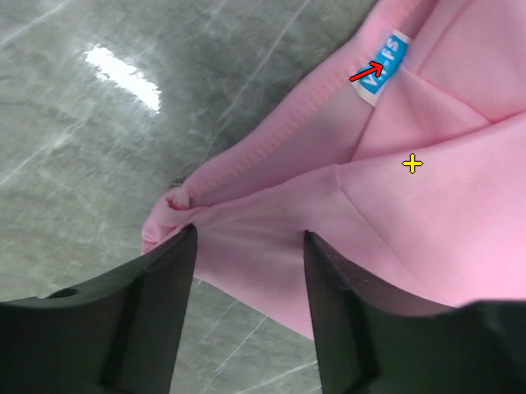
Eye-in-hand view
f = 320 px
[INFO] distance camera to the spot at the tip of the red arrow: 12 cm
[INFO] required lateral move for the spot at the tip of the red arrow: right
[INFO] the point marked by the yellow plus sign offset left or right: 7 cm to the right
